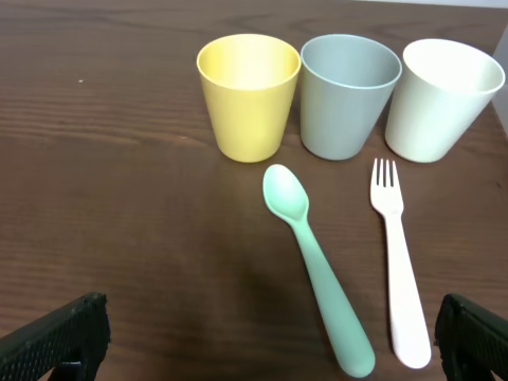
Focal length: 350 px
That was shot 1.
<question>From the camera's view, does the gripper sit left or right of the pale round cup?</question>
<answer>Left</answer>
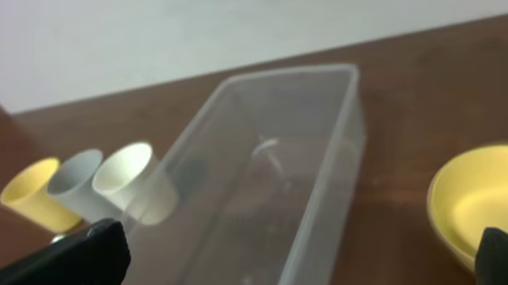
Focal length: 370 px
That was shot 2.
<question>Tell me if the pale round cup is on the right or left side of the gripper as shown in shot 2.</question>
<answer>Left</answer>
